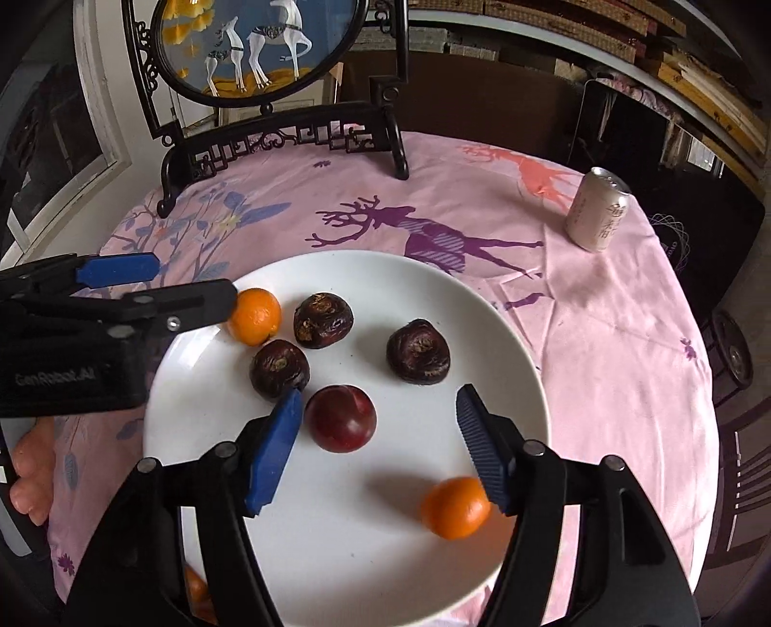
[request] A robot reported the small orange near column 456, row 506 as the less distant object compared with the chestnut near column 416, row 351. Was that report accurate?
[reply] yes
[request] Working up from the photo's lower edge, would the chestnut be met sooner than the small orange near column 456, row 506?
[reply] no
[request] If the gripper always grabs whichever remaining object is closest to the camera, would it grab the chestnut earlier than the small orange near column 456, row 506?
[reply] no
